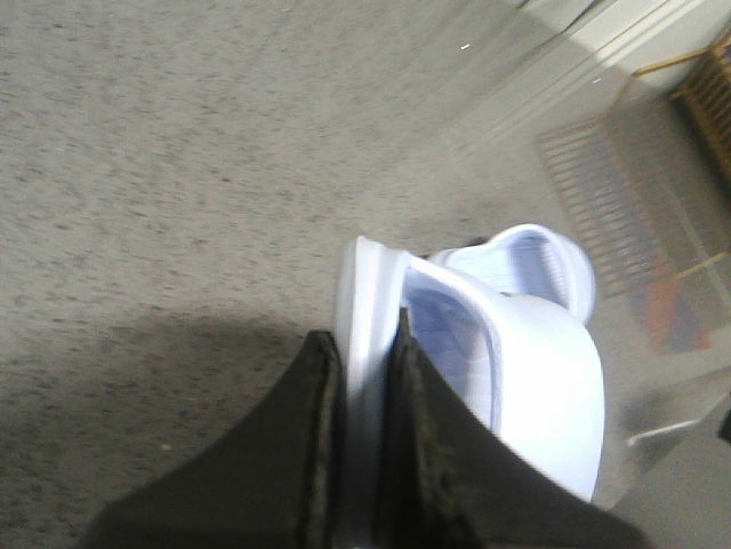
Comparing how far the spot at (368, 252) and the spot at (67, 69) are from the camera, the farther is the spot at (67, 69).
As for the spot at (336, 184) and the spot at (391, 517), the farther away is the spot at (336, 184).
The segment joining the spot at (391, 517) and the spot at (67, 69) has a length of twenty-nine centimetres.
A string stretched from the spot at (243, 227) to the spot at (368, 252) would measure twenty centimetres.
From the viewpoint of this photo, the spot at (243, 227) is thirty-two centimetres away.
